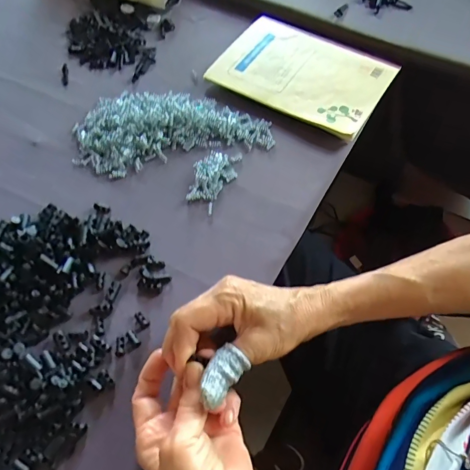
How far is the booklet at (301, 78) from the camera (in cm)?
47.0
